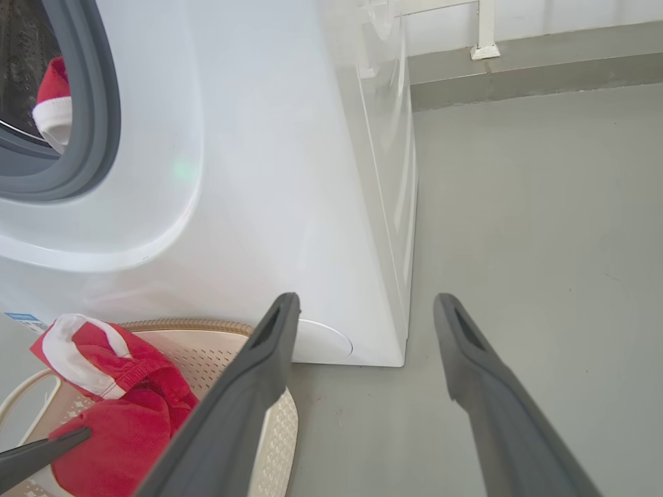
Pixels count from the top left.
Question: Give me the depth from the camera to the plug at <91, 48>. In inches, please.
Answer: no plug visible

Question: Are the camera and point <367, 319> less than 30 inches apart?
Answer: yep

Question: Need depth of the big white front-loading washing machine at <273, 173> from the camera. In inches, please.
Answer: 9.4

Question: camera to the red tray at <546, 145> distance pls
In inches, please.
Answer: not in view

